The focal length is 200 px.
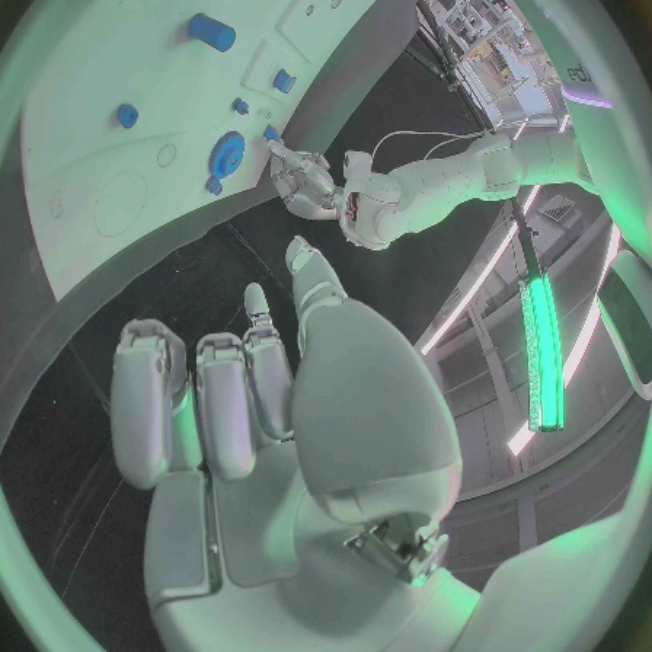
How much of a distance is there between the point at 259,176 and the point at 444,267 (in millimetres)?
1189

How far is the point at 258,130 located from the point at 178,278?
599mm

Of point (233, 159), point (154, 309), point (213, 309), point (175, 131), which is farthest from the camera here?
point (213, 309)

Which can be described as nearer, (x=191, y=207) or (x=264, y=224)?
(x=191, y=207)

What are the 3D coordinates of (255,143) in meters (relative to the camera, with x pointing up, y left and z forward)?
(0.248, 0.116, 0.262)

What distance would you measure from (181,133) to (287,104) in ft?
0.673

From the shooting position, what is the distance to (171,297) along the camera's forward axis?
1.921ft

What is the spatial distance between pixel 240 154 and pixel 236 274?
644 millimetres

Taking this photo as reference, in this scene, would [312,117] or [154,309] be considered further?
[154,309]

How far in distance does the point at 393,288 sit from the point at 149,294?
1.197m

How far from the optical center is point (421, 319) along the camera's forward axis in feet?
3.967

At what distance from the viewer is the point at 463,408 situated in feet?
7.455

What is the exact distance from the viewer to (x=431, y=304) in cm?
118.9

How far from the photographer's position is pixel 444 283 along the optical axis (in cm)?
115.7

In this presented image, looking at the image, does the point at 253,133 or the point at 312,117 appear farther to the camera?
the point at 312,117

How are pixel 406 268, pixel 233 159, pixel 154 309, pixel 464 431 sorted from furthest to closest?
pixel 464 431 > pixel 406 268 > pixel 154 309 > pixel 233 159

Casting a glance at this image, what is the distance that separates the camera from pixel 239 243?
0.829 meters

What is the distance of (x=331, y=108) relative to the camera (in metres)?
0.388

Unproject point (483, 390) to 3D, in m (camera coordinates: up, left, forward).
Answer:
(-0.708, -2.164, 2.143)

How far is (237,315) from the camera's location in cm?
79.8

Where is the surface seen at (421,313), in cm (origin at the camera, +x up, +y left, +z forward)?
(6.3, -62.1, 119.6)

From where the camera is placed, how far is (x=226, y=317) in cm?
76.0

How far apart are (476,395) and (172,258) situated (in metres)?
3.262
